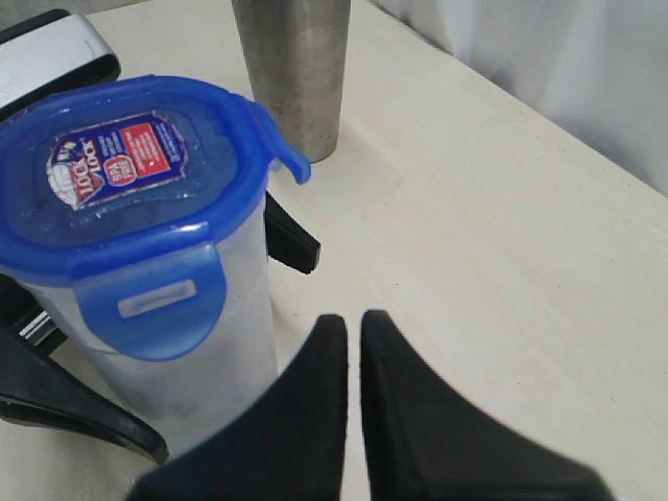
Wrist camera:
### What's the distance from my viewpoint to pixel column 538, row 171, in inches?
Roughly 16.7 in from the viewpoint.

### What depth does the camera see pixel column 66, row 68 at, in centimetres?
19.4 cm or so.

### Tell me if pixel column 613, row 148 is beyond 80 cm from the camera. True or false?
false

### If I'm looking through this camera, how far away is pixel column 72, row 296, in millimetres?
129 mm.

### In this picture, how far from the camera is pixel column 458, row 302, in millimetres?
About 331 mm.

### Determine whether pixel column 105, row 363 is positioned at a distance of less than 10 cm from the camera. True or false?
false

